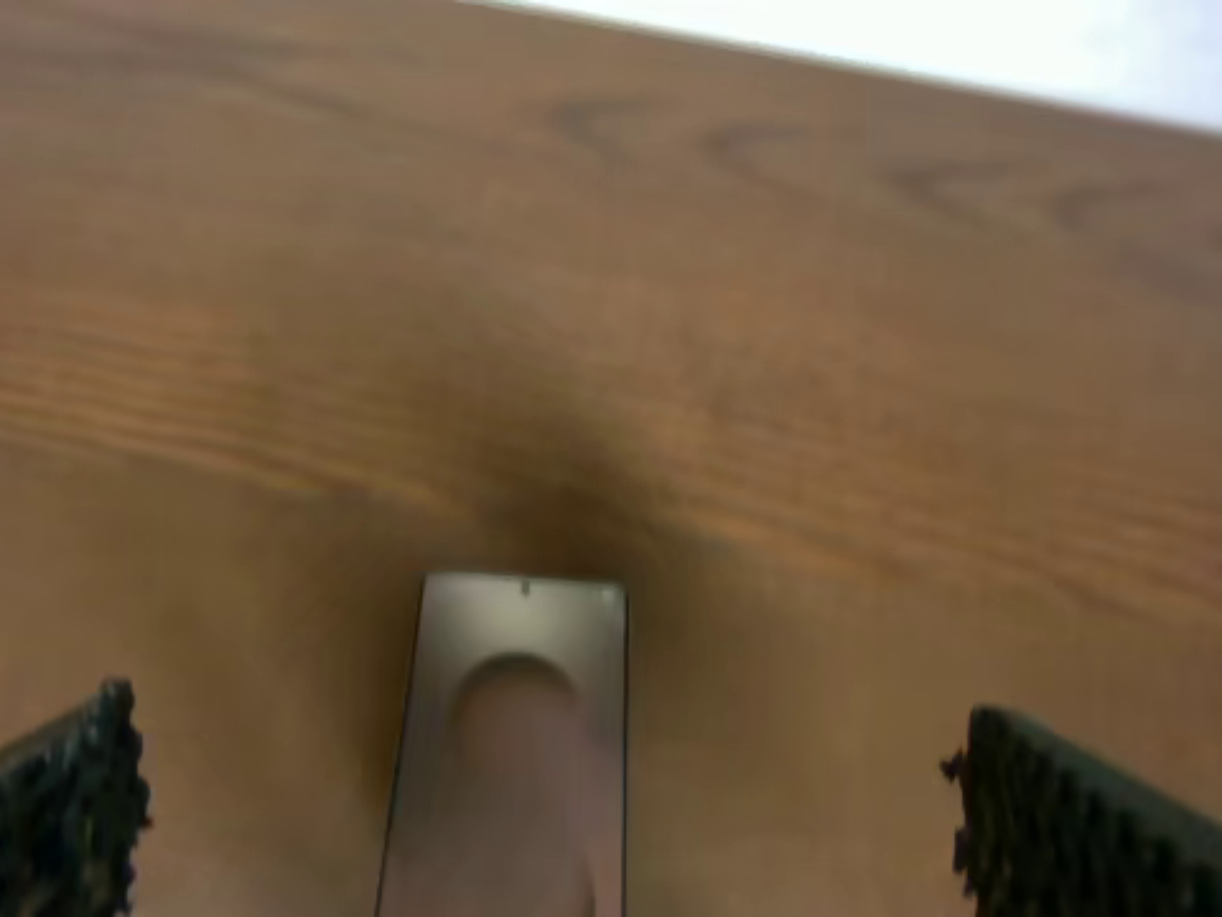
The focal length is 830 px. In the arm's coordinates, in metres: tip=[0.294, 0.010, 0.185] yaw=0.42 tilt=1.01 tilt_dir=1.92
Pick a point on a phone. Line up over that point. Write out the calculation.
Phone: at (505, 836)
Where the gripper would land: (488, 887)
Error right in the image ≈ 0.005 m
Error up in the image ≈ 0.015 m
Image right, in the arm's axes = (cos(yaw), sin(yaw)) = (cos(0.42), sin(0.42)) = (0.913, 0.408)
Image up, in the arm's axes = (-sin(yaw), cos(yaw)) = (-0.408, 0.913)
Move = error right * image right + error up * image up = 0.005 * (0.913, 0.408) + 0.015 * (-0.408, 0.913) = (-0.002, 0.016) m
Target = tip + move = (0.294, 0.010) + (-0.002, 0.016) = (0.292, 0.026) m
Distance to move = sqrt((-0.002)^2 + 0.016^2) = 0.016 m
Lined up before moving (within 0.02 m)? 0.016 < 0.02, so yes
